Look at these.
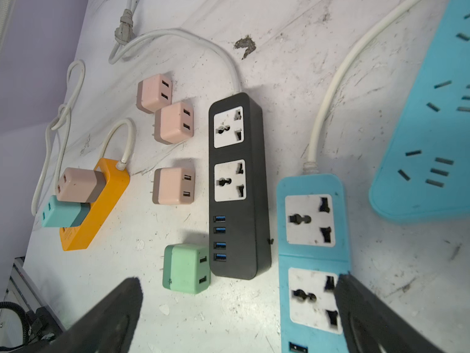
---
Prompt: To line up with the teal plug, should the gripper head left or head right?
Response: left

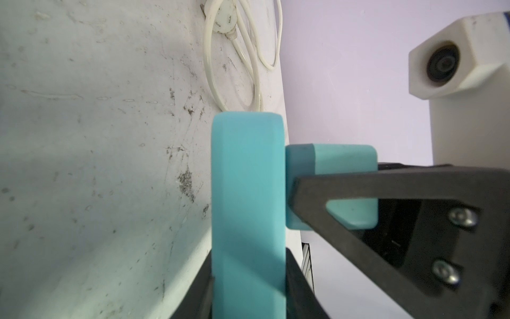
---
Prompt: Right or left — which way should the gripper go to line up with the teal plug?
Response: right

